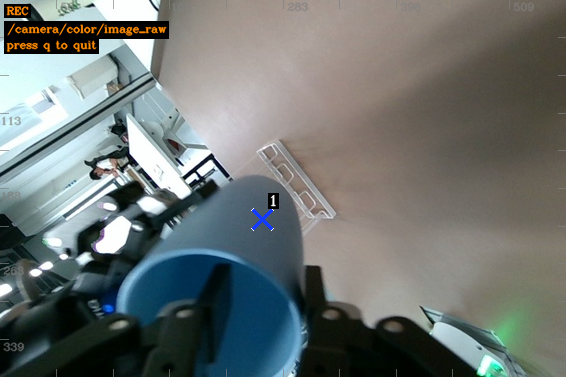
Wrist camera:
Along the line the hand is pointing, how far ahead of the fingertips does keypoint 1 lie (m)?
0.007

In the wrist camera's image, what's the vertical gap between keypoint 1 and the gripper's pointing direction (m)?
0.030 up

